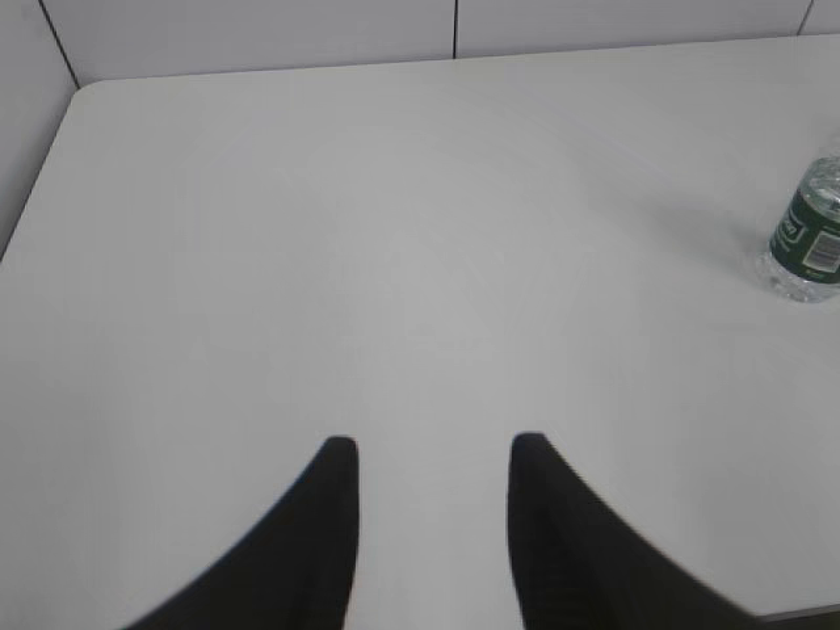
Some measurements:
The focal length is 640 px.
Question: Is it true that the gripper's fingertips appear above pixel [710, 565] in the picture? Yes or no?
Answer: Yes.

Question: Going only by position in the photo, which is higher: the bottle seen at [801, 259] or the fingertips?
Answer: The bottle seen at [801, 259].

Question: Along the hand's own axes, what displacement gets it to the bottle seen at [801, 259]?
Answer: 9.8 in to the right, 2.3 in down, 12.4 in forward.

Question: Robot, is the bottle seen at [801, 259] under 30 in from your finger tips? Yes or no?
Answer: Yes.

